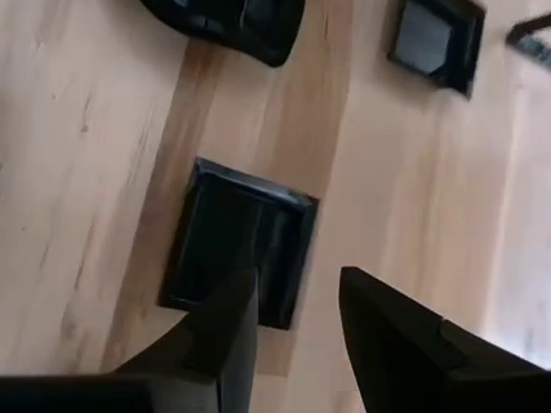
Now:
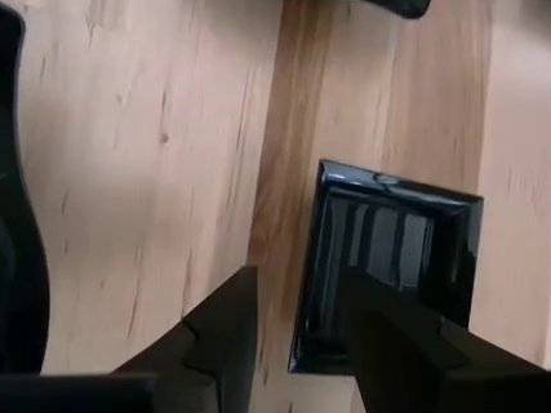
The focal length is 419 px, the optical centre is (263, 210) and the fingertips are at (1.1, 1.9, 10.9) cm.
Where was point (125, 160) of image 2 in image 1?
[52, 141]
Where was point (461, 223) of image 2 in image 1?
[305, 218]
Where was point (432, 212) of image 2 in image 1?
[284, 206]
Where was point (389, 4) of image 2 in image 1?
[259, 55]
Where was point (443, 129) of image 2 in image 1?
[303, 149]
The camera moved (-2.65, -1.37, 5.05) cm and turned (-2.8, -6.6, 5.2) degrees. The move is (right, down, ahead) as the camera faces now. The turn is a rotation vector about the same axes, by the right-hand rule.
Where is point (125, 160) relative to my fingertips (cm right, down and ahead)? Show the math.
In image 1: (52, 141)
Lens distortion: small
With the camera's turn undone = (52, 141) rotated by (2.8, 6.6, -5.2) degrees = (102, 140)
Disparity in x = 102 - 125 = -23 px
Pixels from centre = 102 - 263 = -161 px
Depth = (focal length · move right - pixels from centre · move ahead) / disparity = (419 · (-2.65) - (-161) · 5.05) / (-23) = (-1110.35 - (-813.05)) / (-23) = -297.3 / (-23) = 12.9 cm
Right of the camera = (x - centre x) · depth / focal length = (125 - 263) · 12.9 / 419 = -4.2 cm
Down from the camera = (y - centre y) · depth / focal length = (160 - 210) · 12.9 / 419 = -1.5 cm
From the fingertips = (right, down, depth) - fingertips = (-4.2, -1.5, 12.9) - (1.1, 1.9, 10.9) = (-5.3, -3.4, 2.0) cm
Would closing now pinch that exact spot? no
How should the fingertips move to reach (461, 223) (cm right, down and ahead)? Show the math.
In image 1: (305, 218)
Lens distortion: small
With the camera's turn undone = (305, 218) rotated by (2.8, 6.6, -5.2) degrees = (354, 191)
Disparity in x = 354 - 461 = -107 px
Pixels from centre = 354 - 263 = 91 px
Depth = (focal length · move right - pixels from centre · move ahead) / disparity = (419 · (-2.65) - 91 · 5.05) / (-107) = (-1110.35 - 459.55) / (-107) = -1569.9 / (-107) = 14.7 cm
Right of the camera = (x - centre x) · depth / focal length = (461 - 263) · 14.7 / 419 = 6.9 cm
Down from the camera = (y - centre y) · depth / focal length = (223 - 210) · 14.7 / 419 = 0.5 cm
From the fingertips = (right, down, depth) - fingertips = (6.9, 0.5, 14.7) - (1.1, 1.9, 10.9) = (5.8, -1.4, 3.8) cm
Would closing now pinch that exact spot? no
